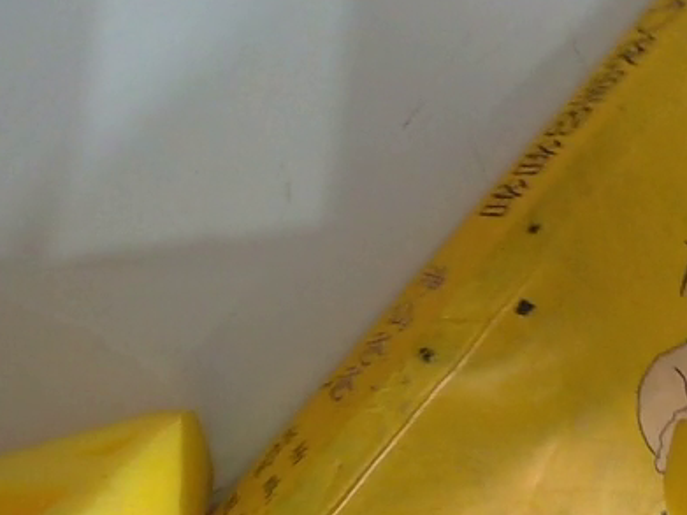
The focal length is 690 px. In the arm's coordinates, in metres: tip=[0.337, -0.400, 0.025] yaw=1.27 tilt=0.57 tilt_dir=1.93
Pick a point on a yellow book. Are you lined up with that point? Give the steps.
Yellow book: at (459, 503)
Spot straight below the gripper: (438, 452)
Gap right in the picture: about 0.003 m
Gap up in the picture: about -0.009 m
Picture right, in the arm's axes = (cos(yaw), sin(yaw)) = (cos(1.27), sin(1.27)) = (0.296, 0.955)
Picture up, in the arm's axes = (-sin(yaw), cos(yaw)) = (-0.955, 0.296)
Move = gap right * picture right + gap up * picture up = 0.003 * (0.296, 0.955) + (-0.009) * (-0.955, 0.296) = (0.009, 0.000) m
Target = tip + move = (0.337, -0.400) + (0.009, 0.000) = (0.346, -0.400) m
Length of the move = sqrt(0.009^2 + 0.000^2) = 0.009 m
Lined up (within 0.02 m)? 0.009 < 0.02, so yes
